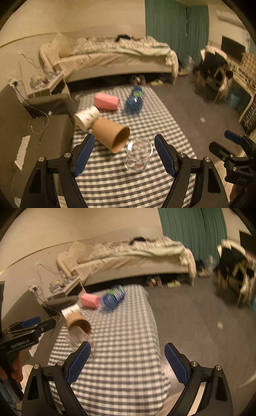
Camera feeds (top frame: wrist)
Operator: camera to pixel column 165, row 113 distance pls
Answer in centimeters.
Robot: 40.3 cm
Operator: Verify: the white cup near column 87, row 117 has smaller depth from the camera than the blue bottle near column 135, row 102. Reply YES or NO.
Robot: YES
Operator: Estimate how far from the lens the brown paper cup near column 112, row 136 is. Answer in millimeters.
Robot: 239 mm
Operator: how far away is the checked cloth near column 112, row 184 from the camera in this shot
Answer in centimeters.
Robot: 21.1 cm
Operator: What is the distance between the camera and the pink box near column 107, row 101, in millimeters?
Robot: 393 mm
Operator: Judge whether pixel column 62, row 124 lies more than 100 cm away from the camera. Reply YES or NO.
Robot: NO
